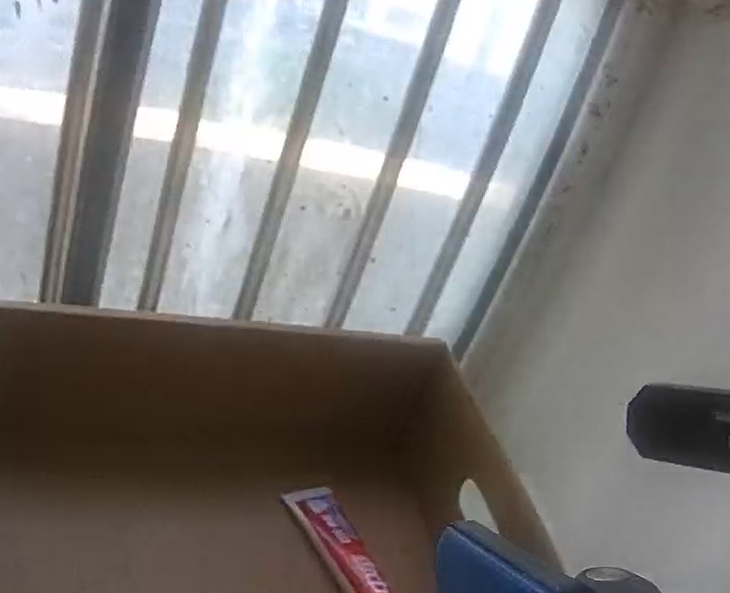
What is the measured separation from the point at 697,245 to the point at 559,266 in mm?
204

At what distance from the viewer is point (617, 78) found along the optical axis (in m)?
0.900

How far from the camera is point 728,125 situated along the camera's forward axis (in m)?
0.847

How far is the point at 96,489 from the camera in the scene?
48.1 cm

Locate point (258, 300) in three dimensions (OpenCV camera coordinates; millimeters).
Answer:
(-126, 4, 918)

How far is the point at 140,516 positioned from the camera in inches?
18.84

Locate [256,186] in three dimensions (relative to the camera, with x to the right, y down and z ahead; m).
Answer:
(-0.114, -0.118, 0.828)

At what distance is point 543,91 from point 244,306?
0.439 meters

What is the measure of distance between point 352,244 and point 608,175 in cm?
34.8

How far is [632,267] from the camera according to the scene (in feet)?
3.160

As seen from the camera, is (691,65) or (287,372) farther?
(691,65)

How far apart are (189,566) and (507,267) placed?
675mm

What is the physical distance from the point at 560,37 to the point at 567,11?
0.107 feet

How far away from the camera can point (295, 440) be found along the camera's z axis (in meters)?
0.588

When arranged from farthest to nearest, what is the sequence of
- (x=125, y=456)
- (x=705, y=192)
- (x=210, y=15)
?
(x=705, y=192) > (x=210, y=15) > (x=125, y=456)

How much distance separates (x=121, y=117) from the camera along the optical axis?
0.744 meters

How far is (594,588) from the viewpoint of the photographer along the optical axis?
3.73 inches

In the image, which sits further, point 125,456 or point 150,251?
point 150,251

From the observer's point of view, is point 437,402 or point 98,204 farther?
point 98,204

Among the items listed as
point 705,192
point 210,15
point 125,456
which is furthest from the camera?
point 705,192

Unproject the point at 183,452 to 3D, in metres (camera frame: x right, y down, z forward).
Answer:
(-0.127, 0.111, 0.538)

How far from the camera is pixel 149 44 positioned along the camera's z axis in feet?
2.326

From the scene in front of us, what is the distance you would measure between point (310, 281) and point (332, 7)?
0.328m
